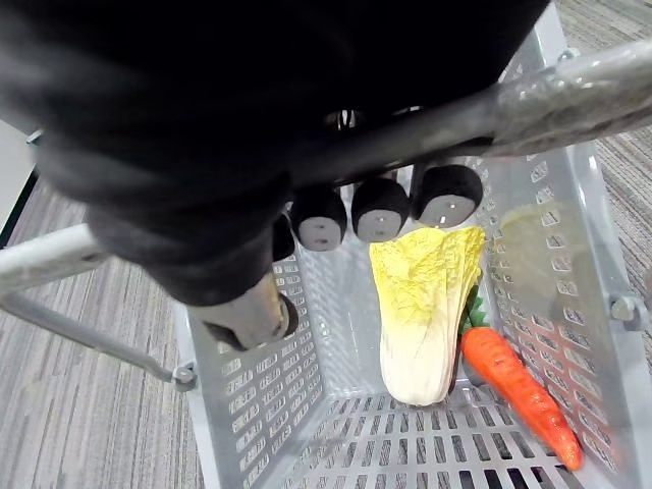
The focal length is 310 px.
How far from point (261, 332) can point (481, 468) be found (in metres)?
0.238

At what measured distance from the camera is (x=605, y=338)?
161mm

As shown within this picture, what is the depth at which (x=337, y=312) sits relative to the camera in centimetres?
40.0

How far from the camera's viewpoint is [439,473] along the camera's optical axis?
0.756 feet

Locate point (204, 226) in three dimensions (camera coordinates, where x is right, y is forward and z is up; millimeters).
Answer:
(-23, 62, 6)

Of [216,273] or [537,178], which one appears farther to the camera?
[537,178]

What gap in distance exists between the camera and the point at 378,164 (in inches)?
2.99

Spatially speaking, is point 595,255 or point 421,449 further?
point 421,449

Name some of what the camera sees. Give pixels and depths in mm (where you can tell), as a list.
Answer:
- grey basket [256,398]: 254 mm
- carrot [514,387]
- cabbage [423,317]

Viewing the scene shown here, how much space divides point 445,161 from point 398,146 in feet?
0.062

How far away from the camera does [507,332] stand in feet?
1.011

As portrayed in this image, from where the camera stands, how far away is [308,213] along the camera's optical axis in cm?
9.2

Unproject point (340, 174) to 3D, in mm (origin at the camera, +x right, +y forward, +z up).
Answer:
(6, 80, 21)

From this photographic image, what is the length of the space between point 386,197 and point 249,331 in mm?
58

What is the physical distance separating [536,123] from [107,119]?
3.07 inches

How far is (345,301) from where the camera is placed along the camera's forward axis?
398 mm

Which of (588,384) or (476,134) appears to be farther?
(588,384)

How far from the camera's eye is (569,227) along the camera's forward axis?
170 mm
